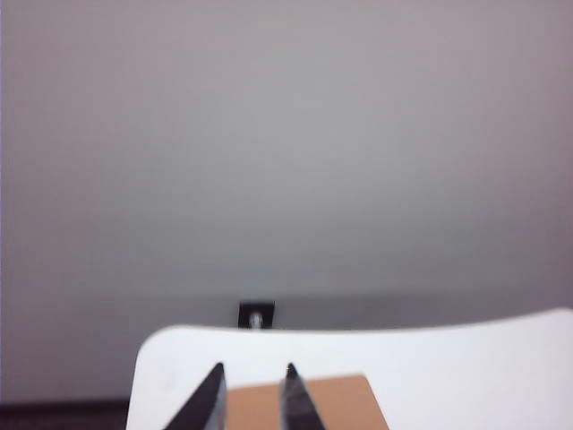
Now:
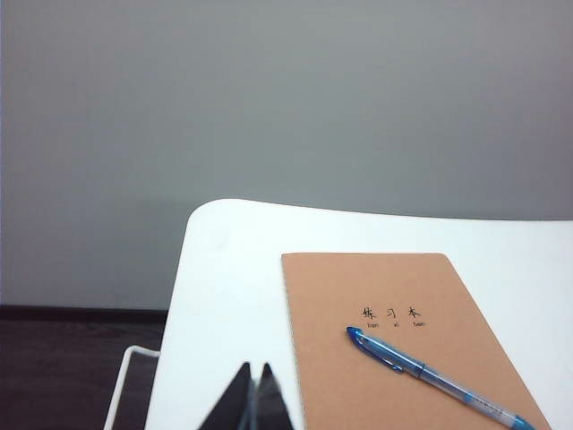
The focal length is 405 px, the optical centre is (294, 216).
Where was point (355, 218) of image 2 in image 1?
[290, 340]
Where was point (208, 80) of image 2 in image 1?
[158, 192]
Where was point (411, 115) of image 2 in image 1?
[343, 215]
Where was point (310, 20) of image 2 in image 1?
[250, 143]
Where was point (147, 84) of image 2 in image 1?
[99, 198]
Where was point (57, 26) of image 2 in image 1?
[12, 152]
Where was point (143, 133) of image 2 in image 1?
[94, 239]
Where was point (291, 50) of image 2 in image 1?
[234, 167]
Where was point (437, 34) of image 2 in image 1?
[359, 153]
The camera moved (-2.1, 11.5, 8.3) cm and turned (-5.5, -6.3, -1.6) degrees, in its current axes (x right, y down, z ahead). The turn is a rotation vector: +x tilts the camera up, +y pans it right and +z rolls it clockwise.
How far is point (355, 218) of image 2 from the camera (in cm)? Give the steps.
Match in image 1: (290, 340)
Lens distortion: small
Corrected for the turn = (290, 340) rotated by (5.5, 6.3, 1.6) degrees = (331, 299)
Parallax in y = 299 − 218 = 81 px
Pixels from centre = 299 − 216 = 83 px
Depth = (focal length × move down − pixels from centre × move ahead) ÷ parallax = (405 × 11.5 − 83 × 8.3) ÷ 81 = (4657.5 − 688.9) ÷ 81 = 3968.6 ÷ 81 = 49.0 cm
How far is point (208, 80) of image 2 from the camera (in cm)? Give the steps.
Match in image 1: (158, 192)
Lens distortion: small
Corrected for the turn = (158, 192) rotated by (5.5, 6.3, 1.6) degrees = (206, 151)
Parallax in y = 151 − 80 = 71 px
Pixels from centre = 151 − 216 = -65 px
Depth = (focal length × move down − pixels from centre × move ahead) ÷ parallax = (405 × 11.5 − (-65) × 8.3) ÷ 71 = (4657.5 − (-539.5)) ÷ 71 = 5197 ÷ 71 = 73.2 cm
